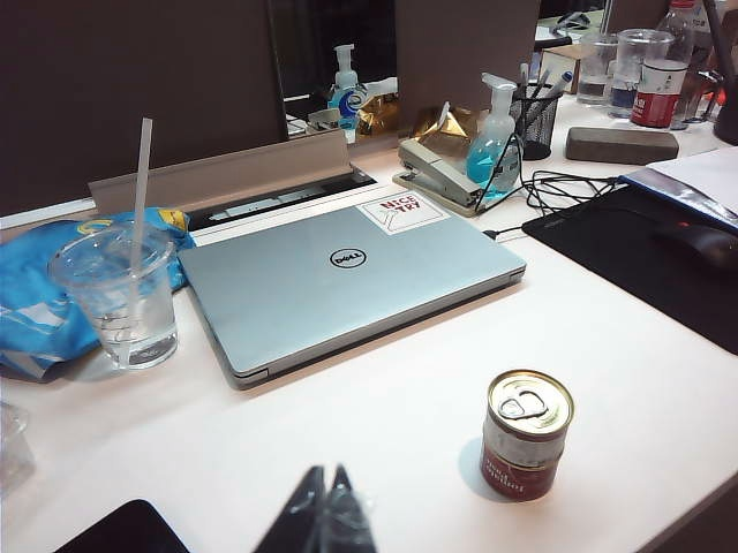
(1) How far does the point at <671, 524> lie from the point of view of this shot?
Solution: ~34.4 cm
(2) Who is nearer to the camera, the point at <376, 264> or the point at <203, 510>?
Solution: the point at <203, 510>
(3) hey which is further back, the point at <130, 129> or the point at <492, 439>
Solution: the point at <130, 129>
(4) How much distance separates the camera from the point at <397, 461>?
Solution: ~38.5 cm
(5) What's the distance to the point at <69, 111> from the camera position?
Solution: ~65.5 cm
(6) Roughly how far is the point at <492, 439> from the point at <130, 129> in the actual scene?
Solution: ~61.7 cm
